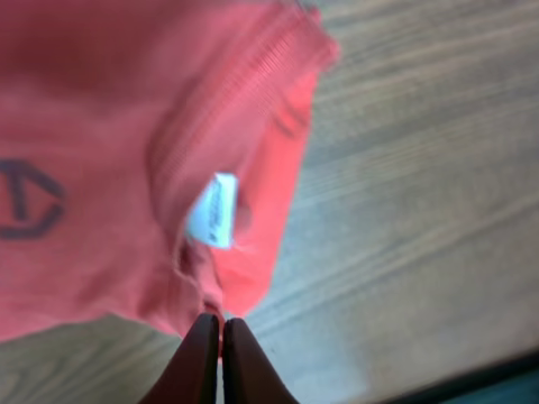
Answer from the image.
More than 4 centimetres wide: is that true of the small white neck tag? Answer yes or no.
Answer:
No.
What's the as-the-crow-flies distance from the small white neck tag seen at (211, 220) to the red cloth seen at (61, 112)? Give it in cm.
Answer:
Just about 6.8 centimetres.
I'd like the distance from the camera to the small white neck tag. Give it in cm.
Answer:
Somewhere near 14.6 centimetres.
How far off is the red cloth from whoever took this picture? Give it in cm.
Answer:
Roughly 12.9 centimetres from the viewpoint.
